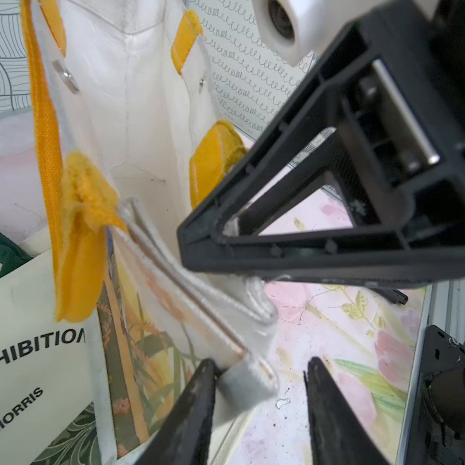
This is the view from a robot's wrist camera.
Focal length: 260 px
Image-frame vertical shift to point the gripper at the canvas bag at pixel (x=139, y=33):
up
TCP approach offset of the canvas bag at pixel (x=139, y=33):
198 millimetres
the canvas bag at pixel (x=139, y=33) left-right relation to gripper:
left
